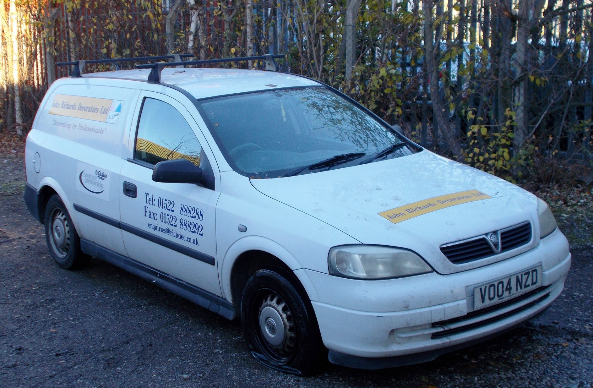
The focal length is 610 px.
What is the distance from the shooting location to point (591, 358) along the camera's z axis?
11.3 feet

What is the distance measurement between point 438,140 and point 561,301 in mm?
3687

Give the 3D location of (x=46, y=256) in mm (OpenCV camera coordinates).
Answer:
(-2386, 597, 5805)

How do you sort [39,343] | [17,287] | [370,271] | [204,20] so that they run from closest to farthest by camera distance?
[370,271]
[39,343]
[17,287]
[204,20]

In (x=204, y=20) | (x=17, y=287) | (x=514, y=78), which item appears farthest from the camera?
(x=204, y=20)

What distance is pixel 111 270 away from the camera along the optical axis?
5.41 meters

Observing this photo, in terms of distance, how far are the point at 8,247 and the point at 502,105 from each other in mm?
5611

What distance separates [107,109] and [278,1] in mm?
4647

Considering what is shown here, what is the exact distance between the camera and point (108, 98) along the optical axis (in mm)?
4719

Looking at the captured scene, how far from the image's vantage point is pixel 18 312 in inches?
177

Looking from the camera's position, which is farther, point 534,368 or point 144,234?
point 144,234

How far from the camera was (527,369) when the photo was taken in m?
3.36

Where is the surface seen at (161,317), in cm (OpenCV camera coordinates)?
(-95, 87, 429)

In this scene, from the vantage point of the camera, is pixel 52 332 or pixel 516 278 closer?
pixel 516 278

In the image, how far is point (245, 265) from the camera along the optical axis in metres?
3.60

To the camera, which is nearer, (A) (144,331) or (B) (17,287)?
(A) (144,331)

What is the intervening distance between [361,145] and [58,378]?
239 centimetres

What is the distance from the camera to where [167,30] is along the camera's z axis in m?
10.2

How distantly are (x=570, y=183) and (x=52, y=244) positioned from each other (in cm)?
553

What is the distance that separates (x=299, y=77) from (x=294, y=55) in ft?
12.6

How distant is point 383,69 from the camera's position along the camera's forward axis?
7270 mm

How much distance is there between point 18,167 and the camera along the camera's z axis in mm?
10070

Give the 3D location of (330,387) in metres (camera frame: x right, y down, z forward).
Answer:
(0.18, 1.03, 3.25)
